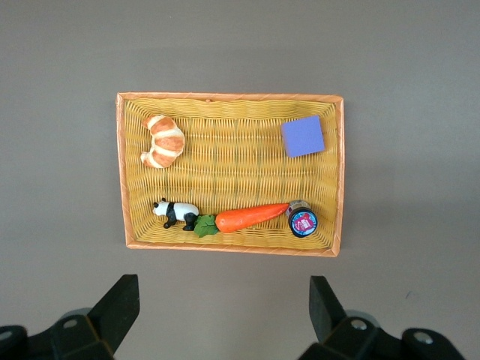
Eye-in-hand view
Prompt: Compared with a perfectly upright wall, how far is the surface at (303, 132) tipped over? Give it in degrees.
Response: 87

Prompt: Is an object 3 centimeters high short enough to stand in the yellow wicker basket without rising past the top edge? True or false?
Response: True

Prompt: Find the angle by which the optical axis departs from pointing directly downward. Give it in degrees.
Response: 7

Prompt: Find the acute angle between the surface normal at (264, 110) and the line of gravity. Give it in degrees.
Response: 64

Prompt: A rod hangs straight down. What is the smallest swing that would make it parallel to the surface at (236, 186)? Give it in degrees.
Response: 88

